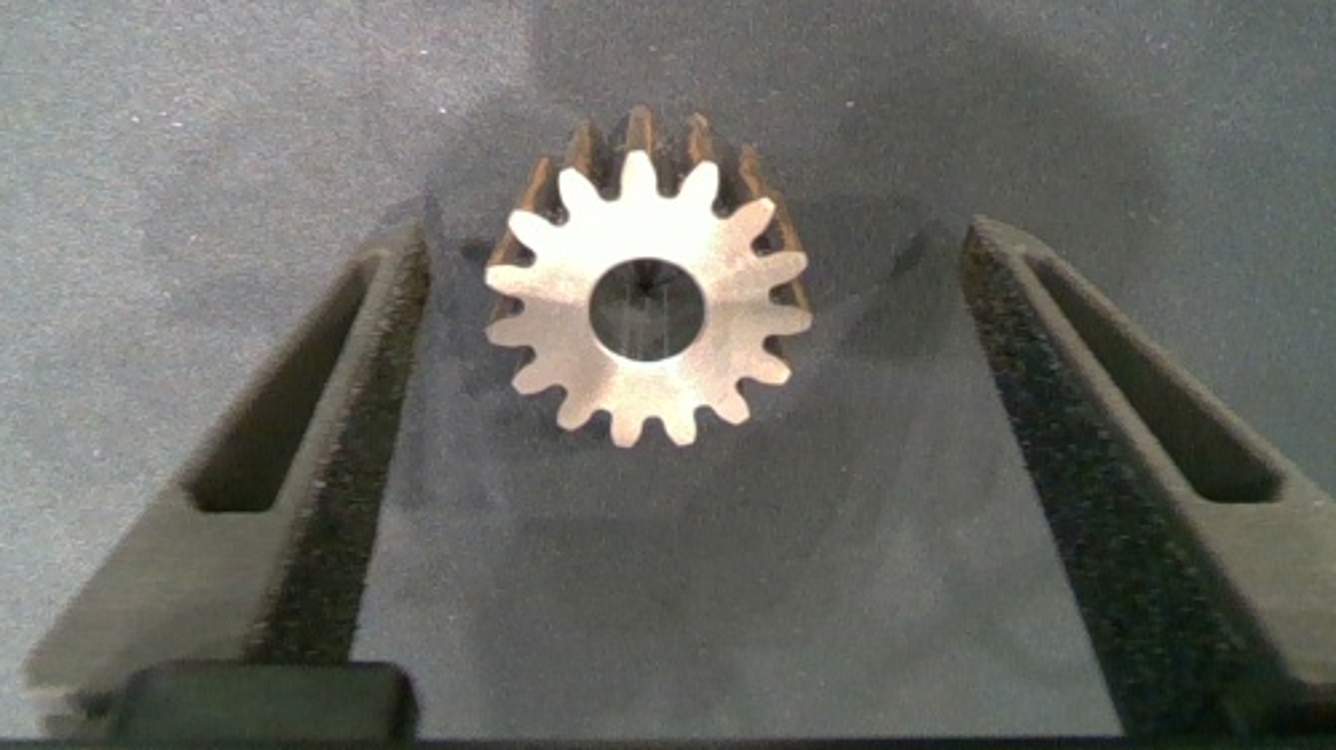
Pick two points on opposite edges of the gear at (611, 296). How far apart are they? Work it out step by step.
Real size ≈ 3.8 cm
Edge pixels: (507, 344), (784, 218)
Size in pixels = √((784 − 507)² + (344 − 218)²) = 304 px
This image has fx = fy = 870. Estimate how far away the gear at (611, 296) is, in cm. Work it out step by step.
Depth = focal length × real size / size in pixels = 870 × 3.8 / 304 = 10.9 cm
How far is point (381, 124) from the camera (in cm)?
12.8
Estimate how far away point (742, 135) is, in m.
0.13
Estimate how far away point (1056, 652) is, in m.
0.17
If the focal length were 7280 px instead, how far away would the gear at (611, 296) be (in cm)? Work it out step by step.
Depth = focal length × real size / size in pixels = 7280 × 3.8 / 304 = 91.0 cm
